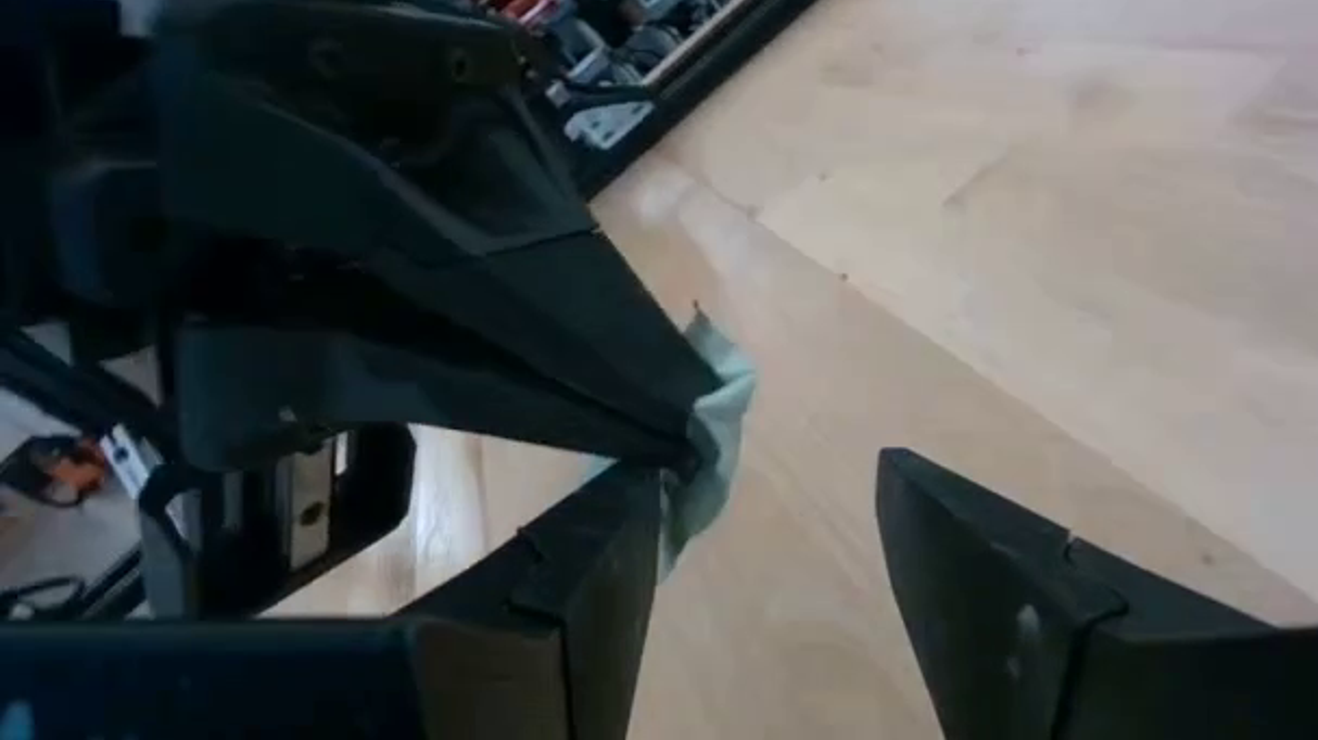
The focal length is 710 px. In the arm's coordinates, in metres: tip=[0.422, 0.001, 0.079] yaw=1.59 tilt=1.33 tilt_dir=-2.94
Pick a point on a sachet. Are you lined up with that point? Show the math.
Sachet: pixel (721, 430)
Where the gripper would land if lowered vertically: (764, 477)
Offset right in the image ≈ 0.001 m
Offset up in the image ≈ 0.000 m
Image right, in the arm's axes = (cos(yaw), sin(yaw)) = (cos(1.59), sin(1.59)) = (-0.019, 1.000)
Image up, in the arm's axes = (-sin(yaw), cos(yaw)) = (-1.000, -0.019)
Move = offset right × image right + offset up × image up = 0.001 × (-0.019, 1.000) + 0.000 × (-1.000, -0.019) = (0.000, 0.001) m
Goal = tip + move = (0.422, 0.001) + (0.000, 0.001) = (0.422, 0.002) m
Length of the move = √(0.000² + 0.001²) = 0.001 m
Lined up (within 0.02 m)? 0.001 < 0.02, so yes
